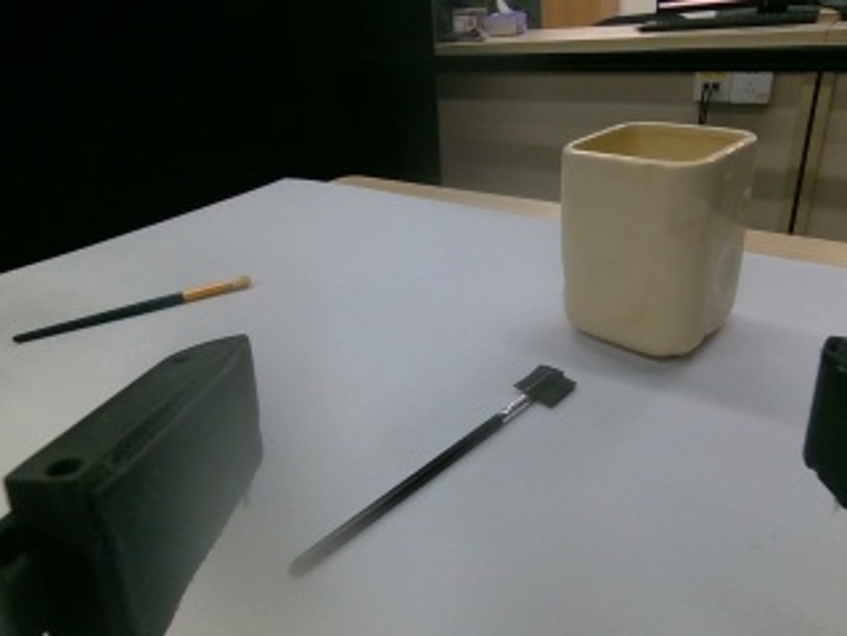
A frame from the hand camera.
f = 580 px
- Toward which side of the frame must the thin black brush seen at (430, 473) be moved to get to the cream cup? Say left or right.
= right
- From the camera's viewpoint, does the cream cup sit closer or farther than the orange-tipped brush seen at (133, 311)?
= closer
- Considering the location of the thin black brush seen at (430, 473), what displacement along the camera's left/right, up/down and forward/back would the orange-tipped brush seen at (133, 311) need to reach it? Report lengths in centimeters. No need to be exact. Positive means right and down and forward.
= (23, 7, -17)
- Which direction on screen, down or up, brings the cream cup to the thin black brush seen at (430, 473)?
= down
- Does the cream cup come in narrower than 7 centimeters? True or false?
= false
